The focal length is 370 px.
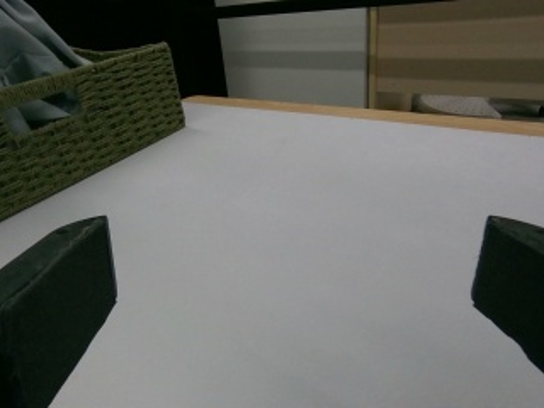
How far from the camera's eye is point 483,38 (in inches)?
48.61

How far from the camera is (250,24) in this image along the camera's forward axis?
169.9 cm

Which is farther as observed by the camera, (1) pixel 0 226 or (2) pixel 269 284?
(1) pixel 0 226

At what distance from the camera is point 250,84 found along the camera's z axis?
183.5 cm

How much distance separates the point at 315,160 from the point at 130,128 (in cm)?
24.5

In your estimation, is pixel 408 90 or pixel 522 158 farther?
pixel 408 90

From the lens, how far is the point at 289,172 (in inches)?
15.33

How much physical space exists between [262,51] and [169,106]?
52.81 inches

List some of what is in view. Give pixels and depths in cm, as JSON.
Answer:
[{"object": "basket", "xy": [28, 145], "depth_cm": 37.5}]

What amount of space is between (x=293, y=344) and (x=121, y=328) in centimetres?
11.0

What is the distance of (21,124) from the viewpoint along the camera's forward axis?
1.217ft

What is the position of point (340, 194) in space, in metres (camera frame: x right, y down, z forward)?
(0.062, -0.008, 0.339)

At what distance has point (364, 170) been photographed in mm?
373

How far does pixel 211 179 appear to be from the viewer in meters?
0.395

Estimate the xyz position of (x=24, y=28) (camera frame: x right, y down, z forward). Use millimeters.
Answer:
(-266, -189, 384)

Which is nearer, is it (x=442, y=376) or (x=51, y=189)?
(x=442, y=376)

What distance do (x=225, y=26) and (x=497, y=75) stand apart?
3.899ft

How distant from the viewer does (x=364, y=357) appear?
0.648ft
